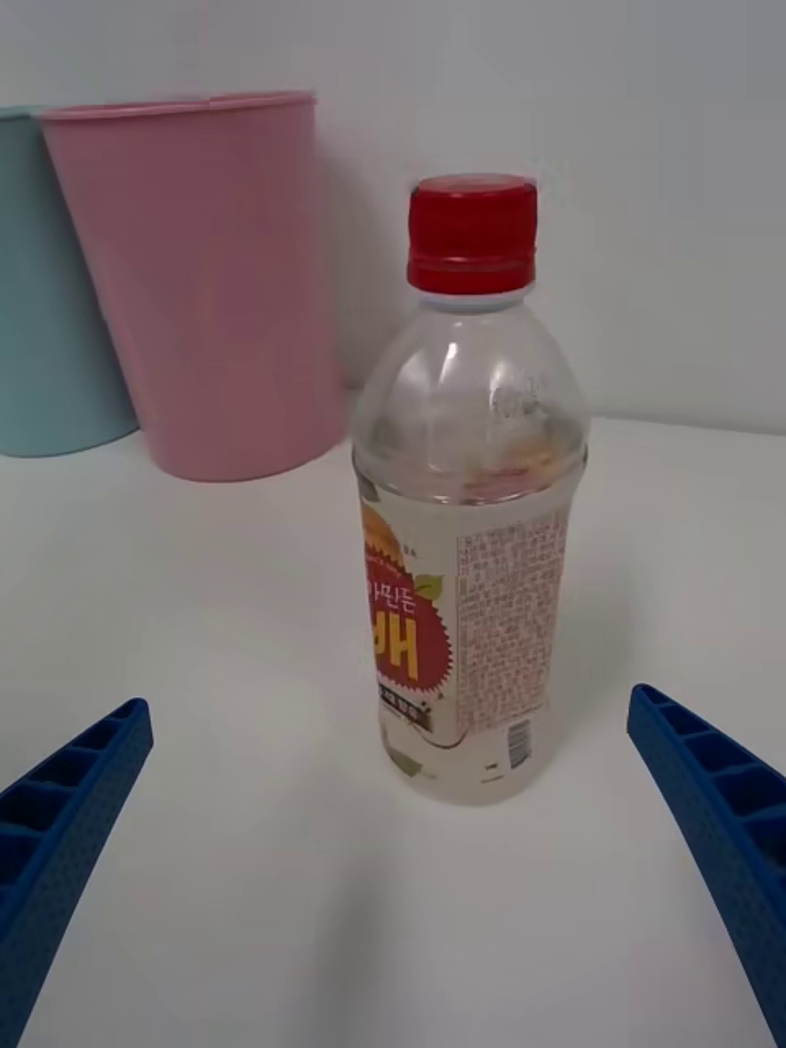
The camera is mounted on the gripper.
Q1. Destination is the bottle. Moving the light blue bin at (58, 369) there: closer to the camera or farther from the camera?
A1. closer

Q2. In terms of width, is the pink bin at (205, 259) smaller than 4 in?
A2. nope

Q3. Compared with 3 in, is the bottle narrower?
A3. yep

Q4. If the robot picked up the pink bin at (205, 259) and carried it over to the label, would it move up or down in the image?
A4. down

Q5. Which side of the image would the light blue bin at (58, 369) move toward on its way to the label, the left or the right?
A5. right

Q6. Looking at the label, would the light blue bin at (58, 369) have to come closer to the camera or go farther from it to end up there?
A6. closer

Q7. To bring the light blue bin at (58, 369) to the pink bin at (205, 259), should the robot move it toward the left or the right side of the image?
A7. right

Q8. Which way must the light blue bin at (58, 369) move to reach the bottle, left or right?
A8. right

